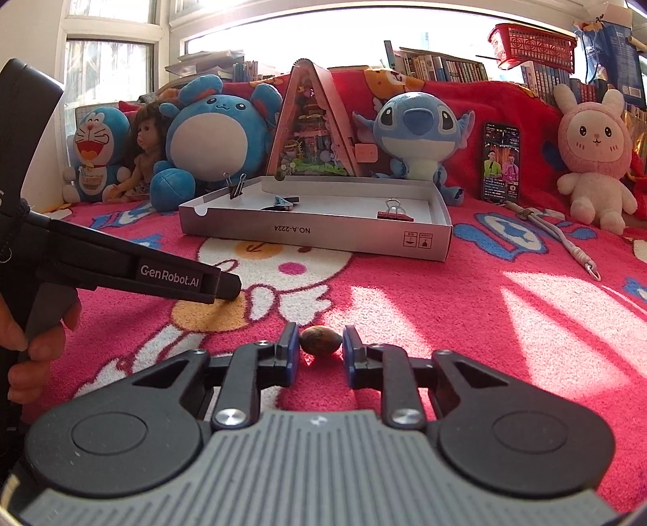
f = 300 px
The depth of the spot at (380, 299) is 0.214 meters.
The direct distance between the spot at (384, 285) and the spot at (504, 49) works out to 0.621 meters.
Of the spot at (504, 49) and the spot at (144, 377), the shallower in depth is the spot at (144, 377).
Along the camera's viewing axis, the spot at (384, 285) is 0.231 meters out.
